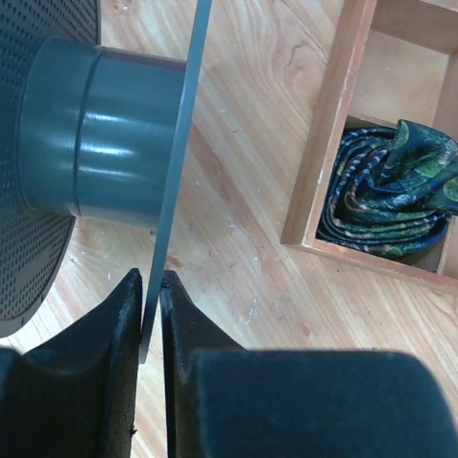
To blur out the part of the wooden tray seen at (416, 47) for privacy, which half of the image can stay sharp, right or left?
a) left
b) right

a) left

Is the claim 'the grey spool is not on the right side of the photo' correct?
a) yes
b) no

a) yes

